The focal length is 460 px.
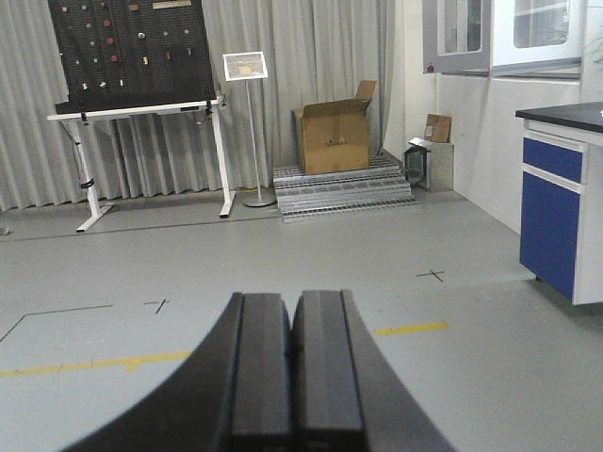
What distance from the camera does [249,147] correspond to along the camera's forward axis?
158.61 inches

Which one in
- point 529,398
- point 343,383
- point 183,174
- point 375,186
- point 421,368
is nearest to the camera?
point 343,383

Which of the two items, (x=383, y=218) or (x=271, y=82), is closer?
(x=383, y=218)

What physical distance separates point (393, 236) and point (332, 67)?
6.027 ft

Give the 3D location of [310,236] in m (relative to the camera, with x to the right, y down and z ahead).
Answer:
(0.122, 0.195, 2.878)

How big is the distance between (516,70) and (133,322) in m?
1.954

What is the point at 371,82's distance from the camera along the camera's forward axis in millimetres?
3501

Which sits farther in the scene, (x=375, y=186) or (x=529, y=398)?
(x=375, y=186)

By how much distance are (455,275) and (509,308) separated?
34.4 cm

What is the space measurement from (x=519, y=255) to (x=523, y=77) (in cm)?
95.3

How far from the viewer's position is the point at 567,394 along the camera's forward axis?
1.402 meters

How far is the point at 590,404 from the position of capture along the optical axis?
4.429 ft

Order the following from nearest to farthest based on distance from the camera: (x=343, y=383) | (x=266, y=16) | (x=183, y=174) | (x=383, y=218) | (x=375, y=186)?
1. (x=343, y=383)
2. (x=383, y=218)
3. (x=375, y=186)
4. (x=266, y=16)
5. (x=183, y=174)

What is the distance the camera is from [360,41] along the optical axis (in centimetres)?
384.1

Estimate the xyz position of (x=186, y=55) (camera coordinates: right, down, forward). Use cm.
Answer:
(-70.5, -101.5, 314.9)

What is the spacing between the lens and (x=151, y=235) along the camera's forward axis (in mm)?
3169

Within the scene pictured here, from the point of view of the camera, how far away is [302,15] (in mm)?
3805

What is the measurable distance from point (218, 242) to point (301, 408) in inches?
113.84

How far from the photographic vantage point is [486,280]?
84.26 inches

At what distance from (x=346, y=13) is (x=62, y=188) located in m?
2.834

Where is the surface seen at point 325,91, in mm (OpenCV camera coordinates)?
(301, -986, 4032)

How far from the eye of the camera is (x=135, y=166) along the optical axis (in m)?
4.020

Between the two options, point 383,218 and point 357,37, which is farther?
point 357,37
